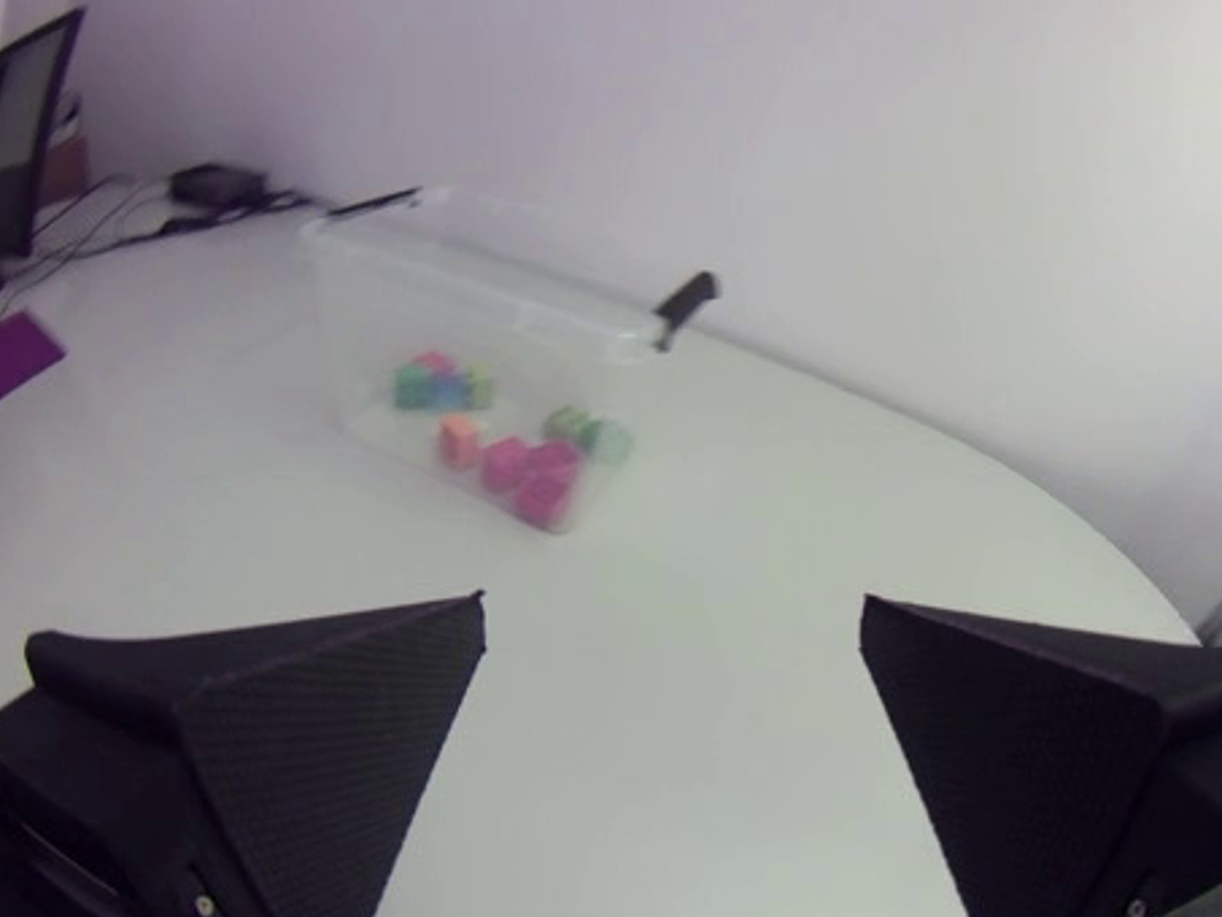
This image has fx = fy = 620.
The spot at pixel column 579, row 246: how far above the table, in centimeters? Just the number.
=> 15.7
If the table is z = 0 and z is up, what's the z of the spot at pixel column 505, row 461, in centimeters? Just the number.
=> 5.0
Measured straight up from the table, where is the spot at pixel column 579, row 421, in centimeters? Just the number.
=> 10.7
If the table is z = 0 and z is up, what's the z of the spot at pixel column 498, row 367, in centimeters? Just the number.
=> 12.6
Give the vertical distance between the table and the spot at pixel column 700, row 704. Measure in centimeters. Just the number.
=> 0.0
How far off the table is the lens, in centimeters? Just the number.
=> 32.1
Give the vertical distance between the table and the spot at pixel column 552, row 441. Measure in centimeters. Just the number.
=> 8.4
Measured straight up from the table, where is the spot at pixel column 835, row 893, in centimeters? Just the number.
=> 0.0
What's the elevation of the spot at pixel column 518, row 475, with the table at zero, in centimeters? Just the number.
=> 4.3
